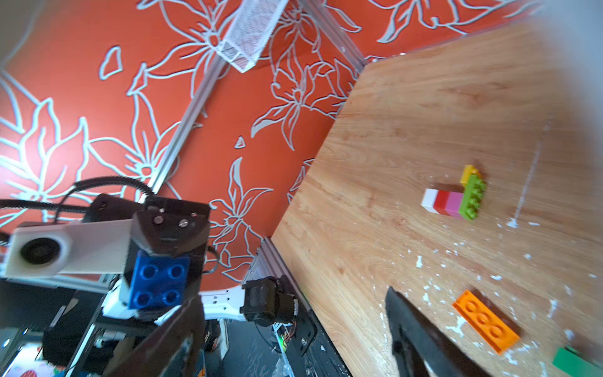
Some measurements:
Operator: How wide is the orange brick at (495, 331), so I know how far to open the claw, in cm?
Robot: 3.0 cm.
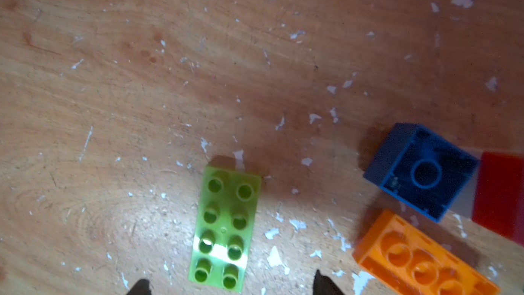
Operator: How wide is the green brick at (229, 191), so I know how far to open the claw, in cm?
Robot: 3.1 cm.
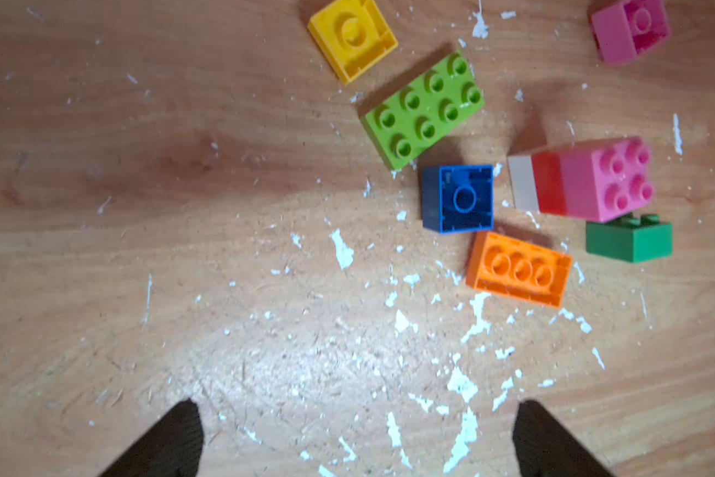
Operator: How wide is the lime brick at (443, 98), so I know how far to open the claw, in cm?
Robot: 3.2 cm.
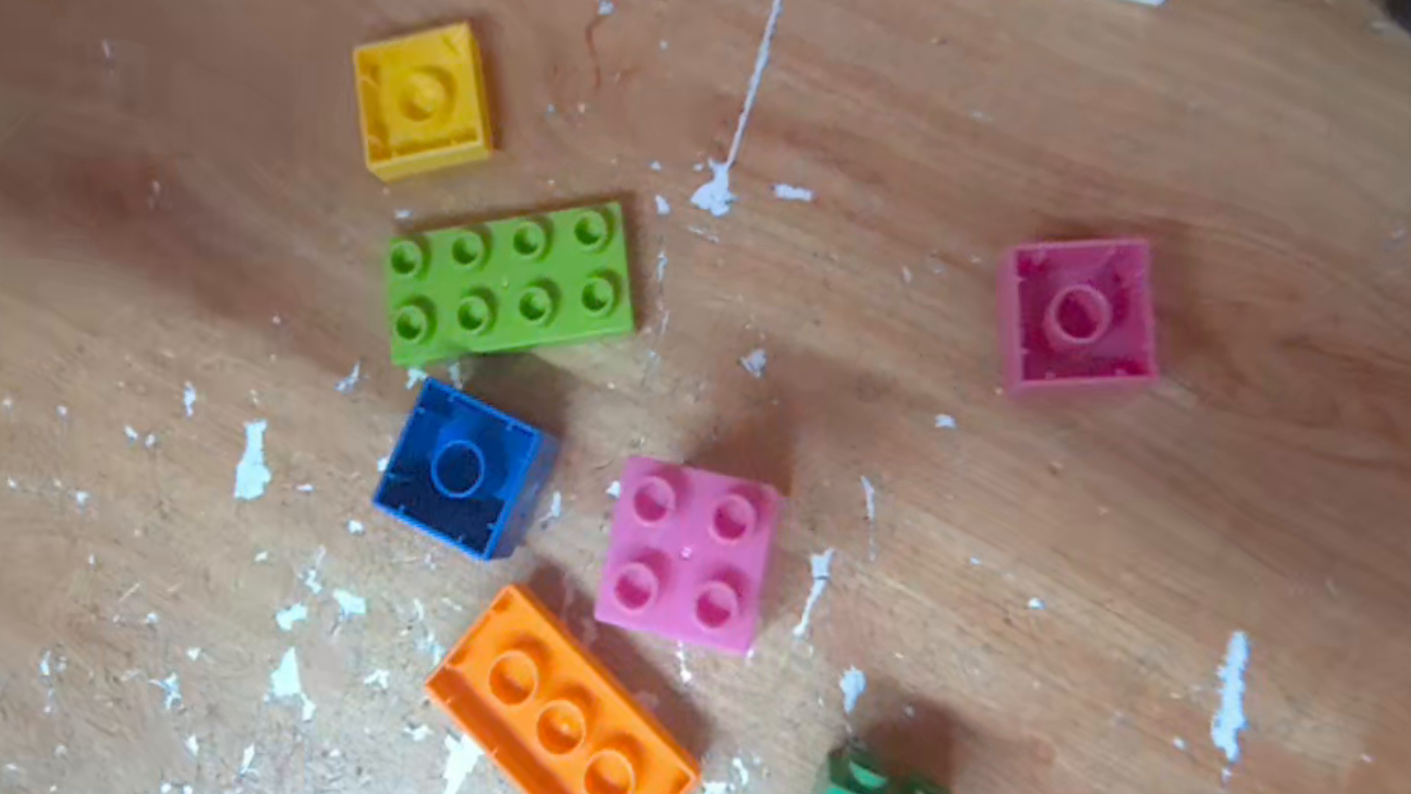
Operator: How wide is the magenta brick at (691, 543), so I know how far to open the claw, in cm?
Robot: 3.2 cm.
